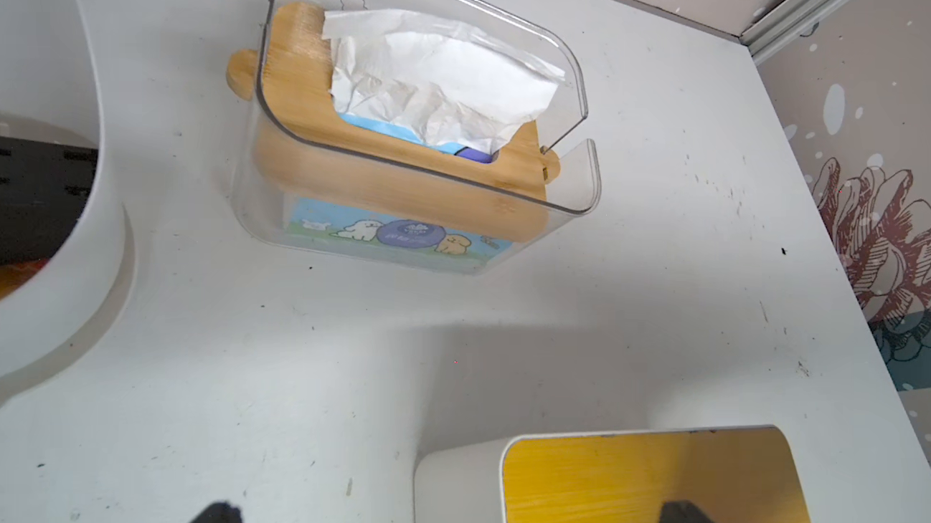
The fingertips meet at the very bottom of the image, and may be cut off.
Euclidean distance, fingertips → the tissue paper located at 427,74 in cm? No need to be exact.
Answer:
20 cm away.
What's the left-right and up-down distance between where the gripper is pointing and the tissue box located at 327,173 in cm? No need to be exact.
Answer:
6 cm left and 2 cm up to line up with the tissue box located at 327,173.
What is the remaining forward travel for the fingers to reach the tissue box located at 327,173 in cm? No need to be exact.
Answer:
15 cm ahead.
